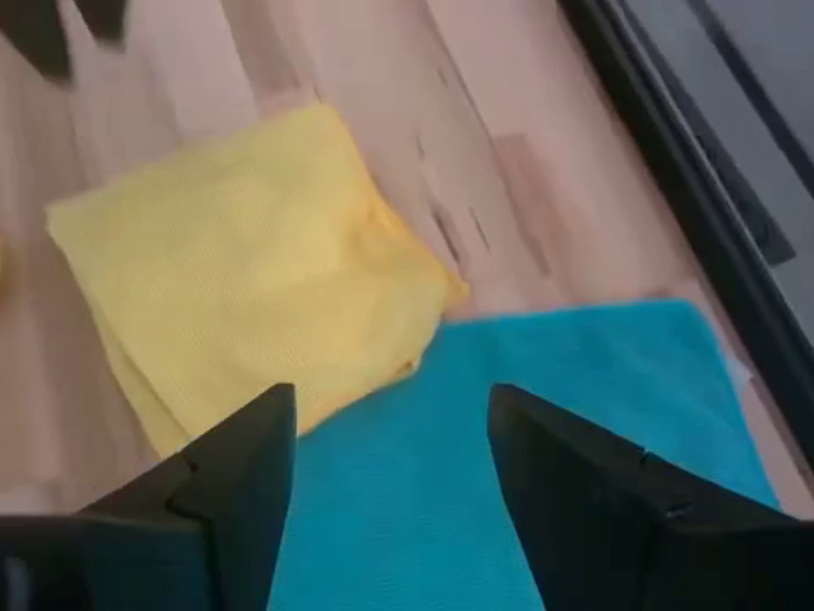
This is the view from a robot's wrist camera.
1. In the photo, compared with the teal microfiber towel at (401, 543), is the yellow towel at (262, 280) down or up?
up
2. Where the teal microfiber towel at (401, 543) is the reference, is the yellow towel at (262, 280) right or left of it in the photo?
left
